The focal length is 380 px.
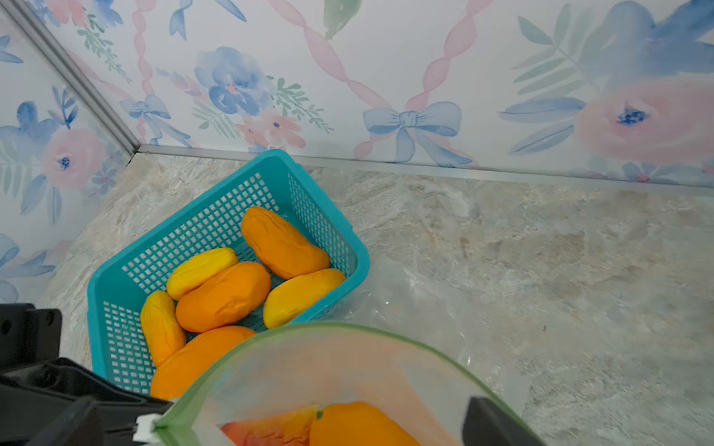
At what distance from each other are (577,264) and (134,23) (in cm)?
73.2

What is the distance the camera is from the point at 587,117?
1.724 feet

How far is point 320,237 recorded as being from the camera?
55.3 cm

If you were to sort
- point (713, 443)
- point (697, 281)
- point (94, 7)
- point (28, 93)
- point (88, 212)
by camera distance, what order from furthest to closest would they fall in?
1. point (88, 212)
2. point (28, 93)
3. point (94, 7)
4. point (697, 281)
5. point (713, 443)

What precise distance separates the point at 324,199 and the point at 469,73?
24.1 cm

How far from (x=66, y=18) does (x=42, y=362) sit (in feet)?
2.32

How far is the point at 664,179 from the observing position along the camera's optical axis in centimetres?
57.2

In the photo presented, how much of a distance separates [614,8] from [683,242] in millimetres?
266

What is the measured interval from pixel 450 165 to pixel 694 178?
28.6 centimetres

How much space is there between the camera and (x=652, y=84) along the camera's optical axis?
47.5cm

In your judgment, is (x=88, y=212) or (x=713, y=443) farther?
(x=88, y=212)

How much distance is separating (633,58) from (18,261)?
103.4 centimetres

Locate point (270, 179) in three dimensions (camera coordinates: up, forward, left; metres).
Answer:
(0.065, 0.589, 0.142)

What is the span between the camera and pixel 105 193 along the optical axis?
831mm

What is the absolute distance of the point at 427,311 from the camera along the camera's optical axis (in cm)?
51.5

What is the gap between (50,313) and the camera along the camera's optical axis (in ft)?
0.60

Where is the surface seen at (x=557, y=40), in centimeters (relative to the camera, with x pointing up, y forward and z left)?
(19.0, 45.7, -21.6)

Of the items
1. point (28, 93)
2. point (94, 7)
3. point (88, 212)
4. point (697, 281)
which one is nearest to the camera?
point (697, 281)

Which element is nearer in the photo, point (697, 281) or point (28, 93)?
point (697, 281)

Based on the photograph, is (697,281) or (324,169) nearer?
(697,281)

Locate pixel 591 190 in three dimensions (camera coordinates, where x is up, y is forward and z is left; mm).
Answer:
(43, 570, -305)

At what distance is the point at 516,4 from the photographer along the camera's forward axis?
434mm

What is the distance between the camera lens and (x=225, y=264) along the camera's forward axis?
545 mm
